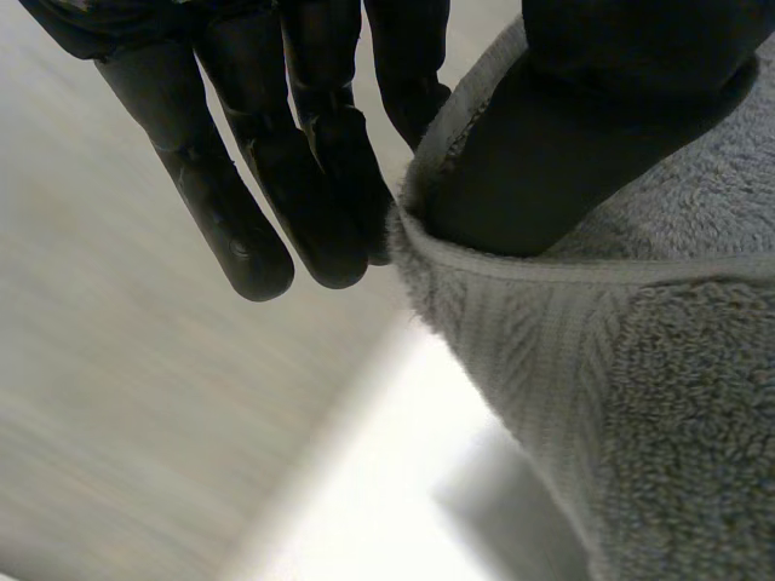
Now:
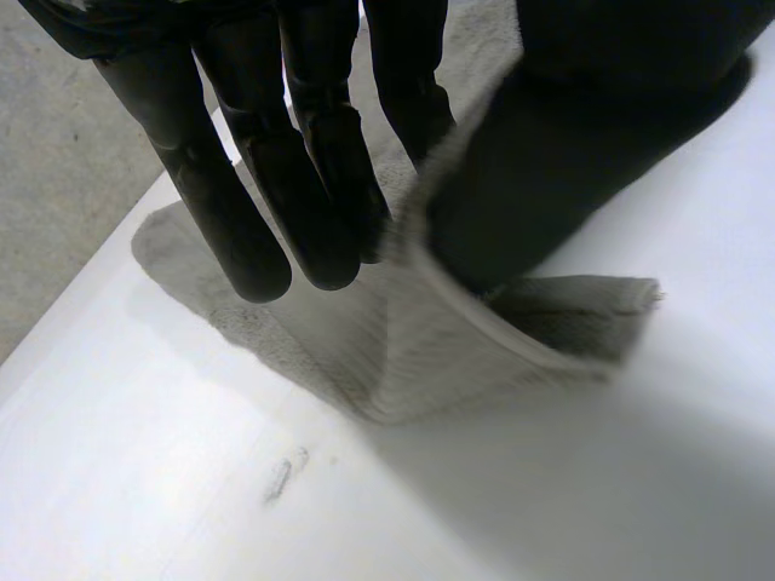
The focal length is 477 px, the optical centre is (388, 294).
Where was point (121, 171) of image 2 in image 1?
[355, 375]
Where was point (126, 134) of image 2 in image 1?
[360, 338]
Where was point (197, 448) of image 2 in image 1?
out of view
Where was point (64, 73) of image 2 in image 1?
[309, 289]
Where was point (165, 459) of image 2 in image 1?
out of view
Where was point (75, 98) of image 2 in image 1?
[317, 311]
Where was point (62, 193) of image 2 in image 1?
[303, 405]
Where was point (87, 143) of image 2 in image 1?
[326, 352]
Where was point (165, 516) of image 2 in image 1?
out of view
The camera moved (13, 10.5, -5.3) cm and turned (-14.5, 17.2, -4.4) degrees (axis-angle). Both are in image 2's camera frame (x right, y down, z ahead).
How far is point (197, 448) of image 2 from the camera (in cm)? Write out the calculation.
In image 1: out of view, so can't triangulate
Depth ≈ 24.1 cm
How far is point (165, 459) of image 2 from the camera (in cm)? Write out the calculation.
In image 1: out of view, so can't triangulate
Depth ≈ 25.3 cm
